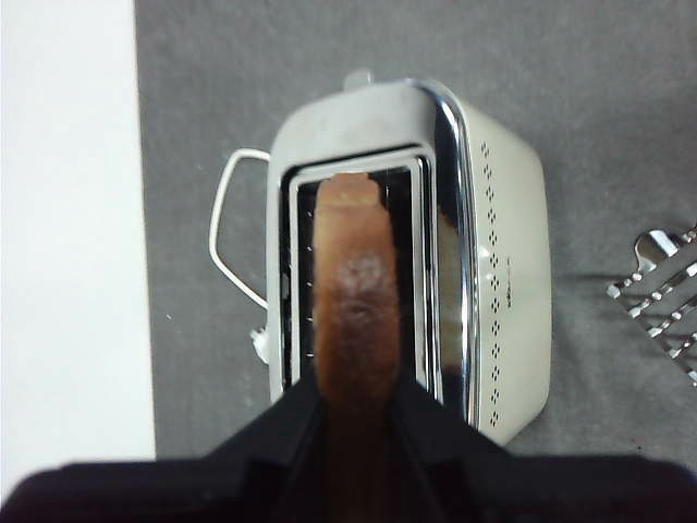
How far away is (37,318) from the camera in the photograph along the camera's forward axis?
0.628 m

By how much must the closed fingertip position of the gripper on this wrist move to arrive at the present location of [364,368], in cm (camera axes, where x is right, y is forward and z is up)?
(0.2, -3.7, 0.6)

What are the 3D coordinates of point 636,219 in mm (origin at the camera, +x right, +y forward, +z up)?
(213, 379, 32)

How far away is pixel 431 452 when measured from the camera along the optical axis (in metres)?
0.080

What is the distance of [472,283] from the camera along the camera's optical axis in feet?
0.889

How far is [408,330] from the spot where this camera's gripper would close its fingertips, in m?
0.156

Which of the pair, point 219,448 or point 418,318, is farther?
point 418,318

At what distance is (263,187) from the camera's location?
61.3 centimetres

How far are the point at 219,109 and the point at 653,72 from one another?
0.502m

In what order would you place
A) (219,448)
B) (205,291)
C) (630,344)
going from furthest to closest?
(205,291) → (630,344) → (219,448)

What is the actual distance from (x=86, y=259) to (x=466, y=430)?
71.4 centimetres

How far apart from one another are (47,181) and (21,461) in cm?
35.2

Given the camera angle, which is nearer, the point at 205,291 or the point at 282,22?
the point at 282,22

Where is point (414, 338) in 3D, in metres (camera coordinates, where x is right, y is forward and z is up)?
(0.033, 0.283, -0.044)

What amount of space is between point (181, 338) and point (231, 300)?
0.121 metres

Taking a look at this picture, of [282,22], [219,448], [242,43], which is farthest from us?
[242,43]

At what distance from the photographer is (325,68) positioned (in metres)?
0.555

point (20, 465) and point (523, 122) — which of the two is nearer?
point (523, 122)

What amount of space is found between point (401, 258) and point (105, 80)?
0.655m

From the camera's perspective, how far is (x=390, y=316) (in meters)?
0.096

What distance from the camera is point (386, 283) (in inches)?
3.76

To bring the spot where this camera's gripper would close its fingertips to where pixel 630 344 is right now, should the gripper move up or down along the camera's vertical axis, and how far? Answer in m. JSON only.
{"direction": "down", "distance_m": 0.037}

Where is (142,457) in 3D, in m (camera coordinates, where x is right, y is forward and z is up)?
(-0.308, 0.713, -0.280)

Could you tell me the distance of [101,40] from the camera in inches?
29.04

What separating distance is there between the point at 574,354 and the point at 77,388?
60.7 centimetres

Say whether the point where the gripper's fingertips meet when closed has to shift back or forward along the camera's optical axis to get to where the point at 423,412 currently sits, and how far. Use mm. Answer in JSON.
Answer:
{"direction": "back", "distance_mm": 39}

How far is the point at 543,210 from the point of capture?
0.393 metres
